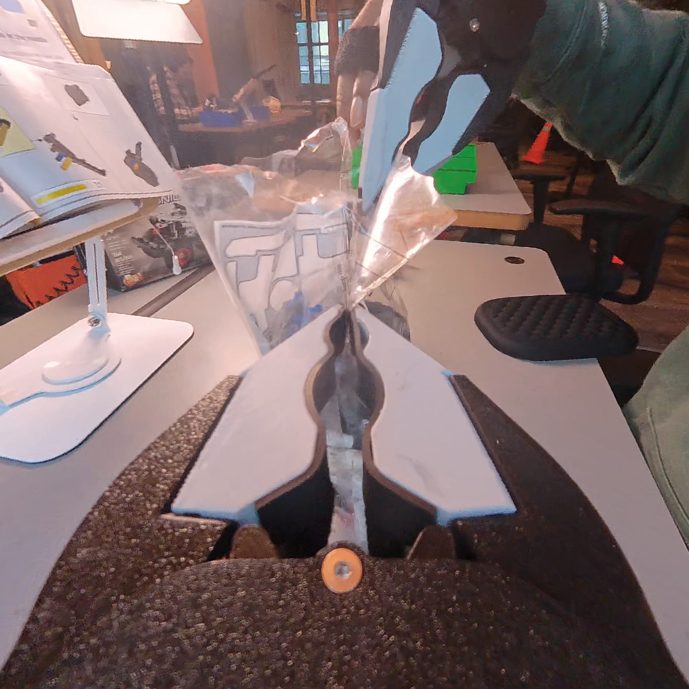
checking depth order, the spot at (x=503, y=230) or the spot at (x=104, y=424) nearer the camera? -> The spot at (x=104, y=424), I think.
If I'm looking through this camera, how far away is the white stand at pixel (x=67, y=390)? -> The white stand at pixel (x=67, y=390) sits about 14.8 inches away.
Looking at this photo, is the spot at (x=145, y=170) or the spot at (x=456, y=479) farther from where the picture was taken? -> It would be the spot at (x=145, y=170).
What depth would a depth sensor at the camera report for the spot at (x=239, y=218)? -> Approximately 5.4 inches.
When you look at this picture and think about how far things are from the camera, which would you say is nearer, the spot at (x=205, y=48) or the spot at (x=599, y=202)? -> That would be the spot at (x=205, y=48).
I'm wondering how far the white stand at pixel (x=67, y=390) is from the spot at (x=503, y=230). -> It comes to 31.2 inches.
